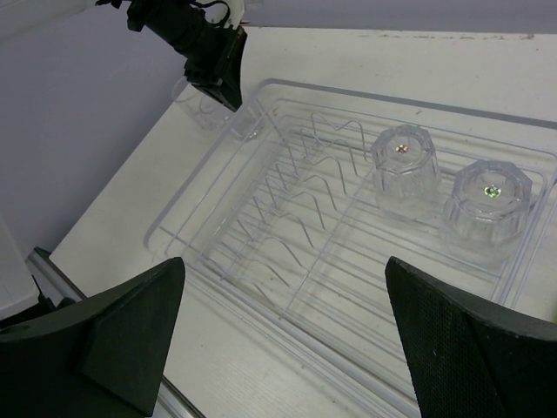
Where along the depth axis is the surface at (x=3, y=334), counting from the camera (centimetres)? about 7.2 cm
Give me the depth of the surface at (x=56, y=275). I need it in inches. about 25.3 in
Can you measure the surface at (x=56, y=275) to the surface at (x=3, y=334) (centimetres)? about 69.0 cm
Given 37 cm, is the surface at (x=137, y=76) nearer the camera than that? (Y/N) N
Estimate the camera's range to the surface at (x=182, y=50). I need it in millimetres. about 457 mm
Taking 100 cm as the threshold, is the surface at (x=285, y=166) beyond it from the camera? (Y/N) N
